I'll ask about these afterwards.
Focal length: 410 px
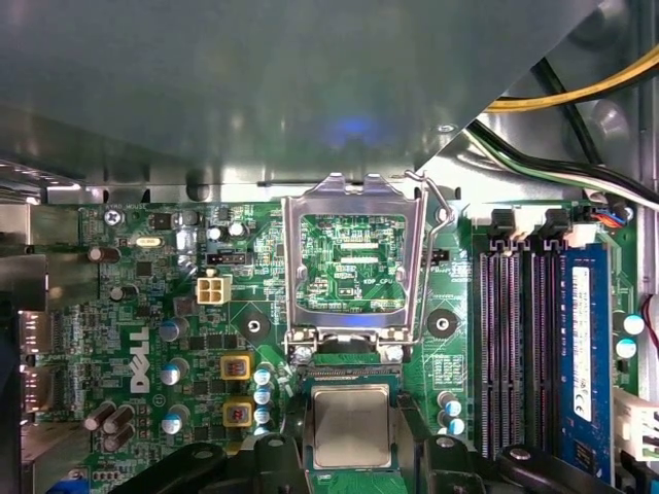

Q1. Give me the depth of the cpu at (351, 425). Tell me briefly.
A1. I'd say 15.5 cm.

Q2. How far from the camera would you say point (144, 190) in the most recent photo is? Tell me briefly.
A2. Estimated at 17.0 cm.

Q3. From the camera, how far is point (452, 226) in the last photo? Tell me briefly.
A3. The depth is 16.4 cm.

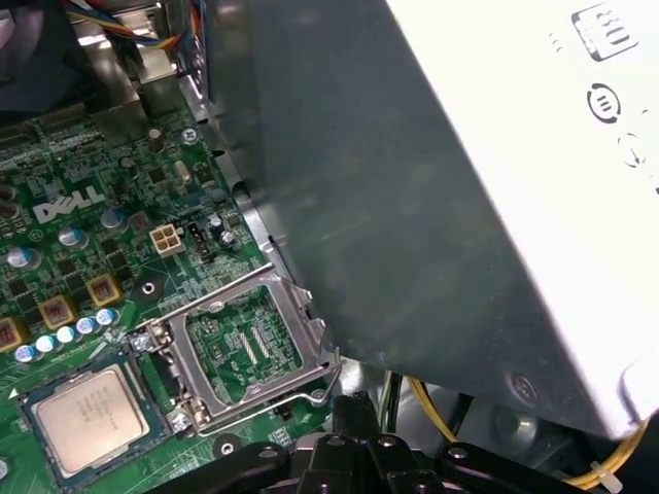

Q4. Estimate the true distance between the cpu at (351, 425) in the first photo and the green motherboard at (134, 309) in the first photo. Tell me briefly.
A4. 9.7 cm or so.

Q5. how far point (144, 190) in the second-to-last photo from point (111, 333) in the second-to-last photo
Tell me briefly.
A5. About 6.0 cm, straight-line.

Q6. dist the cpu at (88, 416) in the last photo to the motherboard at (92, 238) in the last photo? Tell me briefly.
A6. About 7.1 cm.

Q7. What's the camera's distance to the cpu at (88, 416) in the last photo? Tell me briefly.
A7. It's 15.4 cm away.

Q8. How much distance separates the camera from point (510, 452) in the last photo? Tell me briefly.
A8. I'd say 21.2 cm.

